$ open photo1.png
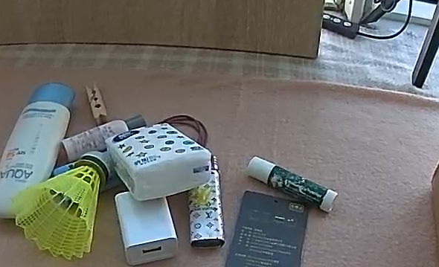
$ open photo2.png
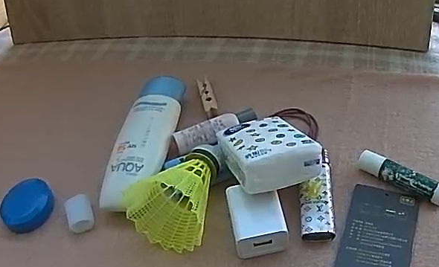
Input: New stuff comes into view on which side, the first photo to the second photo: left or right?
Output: left
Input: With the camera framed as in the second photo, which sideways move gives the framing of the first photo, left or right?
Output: right
